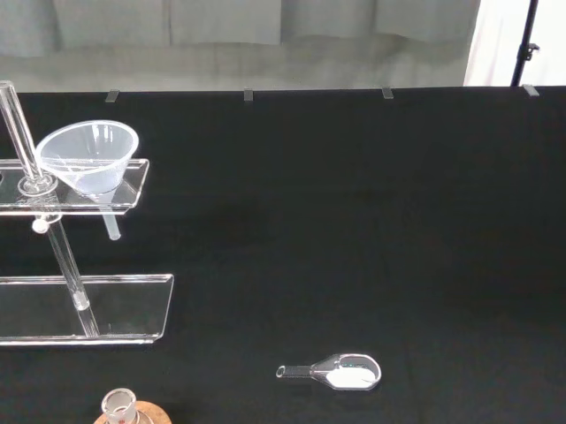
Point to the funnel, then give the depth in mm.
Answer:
(89, 157), 516 mm

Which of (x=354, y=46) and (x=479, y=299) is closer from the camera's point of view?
(x=479, y=299)

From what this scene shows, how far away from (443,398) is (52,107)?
82.3 centimetres

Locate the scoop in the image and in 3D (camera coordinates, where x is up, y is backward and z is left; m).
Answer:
(340, 372), at (-0.165, -0.560, -0.057)

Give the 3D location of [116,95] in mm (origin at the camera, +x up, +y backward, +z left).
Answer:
(221, -1024, 318)

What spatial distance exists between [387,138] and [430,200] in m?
0.174

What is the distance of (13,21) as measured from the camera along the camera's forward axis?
115.7 cm

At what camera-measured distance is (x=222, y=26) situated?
1.200 m

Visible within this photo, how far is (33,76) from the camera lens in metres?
1.327

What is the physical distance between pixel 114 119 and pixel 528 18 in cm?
96.3

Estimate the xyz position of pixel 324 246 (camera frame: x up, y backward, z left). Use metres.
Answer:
(-0.045, -0.712, -0.051)

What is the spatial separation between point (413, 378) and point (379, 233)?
0.223 m

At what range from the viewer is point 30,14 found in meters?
1.149

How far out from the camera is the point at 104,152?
0.518 metres

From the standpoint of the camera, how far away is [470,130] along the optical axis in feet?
3.070

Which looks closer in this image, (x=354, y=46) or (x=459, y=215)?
(x=459, y=215)

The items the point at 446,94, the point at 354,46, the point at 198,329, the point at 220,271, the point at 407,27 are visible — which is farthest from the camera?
the point at 354,46

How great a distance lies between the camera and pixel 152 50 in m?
1.297

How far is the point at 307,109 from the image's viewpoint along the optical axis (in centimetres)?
98.9
